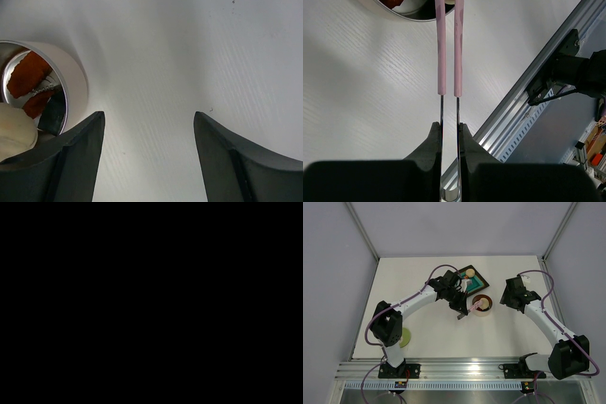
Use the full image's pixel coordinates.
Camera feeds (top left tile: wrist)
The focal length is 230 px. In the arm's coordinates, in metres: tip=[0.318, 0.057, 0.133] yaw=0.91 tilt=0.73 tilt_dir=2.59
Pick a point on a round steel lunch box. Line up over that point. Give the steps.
Round steel lunch box: at (74, 82)
Spot straight below the gripper: (160, 88)
Error right in the picture: about -0.085 m
Error up in the picture: about 0.011 m
Picture right, in the arm's axes = (cos(yaw), sin(yaw)) = (cos(0.91), sin(0.91)) = (0.614, 0.790)
Picture up, in the arm's axes = (-sin(yaw), cos(yaw)) = (-0.790, 0.614)
Move = error right * picture right + error up * picture up = -0.085 * (0.614, 0.790) + 0.011 * (-0.790, 0.614) = (-0.061, -0.060) m
Target = tip + move = (0.318, 0.057) + (-0.061, -0.060) = (0.257, -0.003) m
Length of the move = sqrt((-0.061)^2 + (-0.060)^2) = 0.086 m
Lined up already (within 0.02 m)? 0.086 >= 0.02, so no
